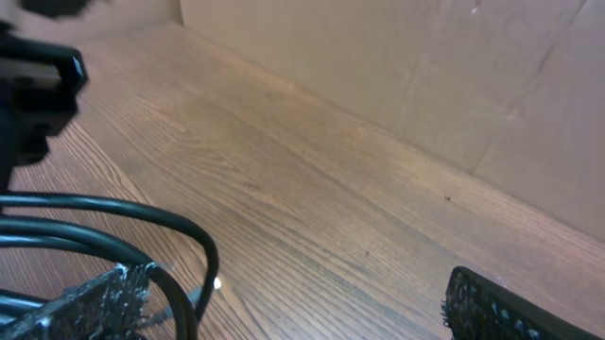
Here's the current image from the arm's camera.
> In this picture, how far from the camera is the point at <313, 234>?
The point at <313, 234> has a depth from the camera of 39.1 cm.
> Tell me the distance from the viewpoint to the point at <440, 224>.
The range from the camera to the point at <440, 224> is 41.3 cm.
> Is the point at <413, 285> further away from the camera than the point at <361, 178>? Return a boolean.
false
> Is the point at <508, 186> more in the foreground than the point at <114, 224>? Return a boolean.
false
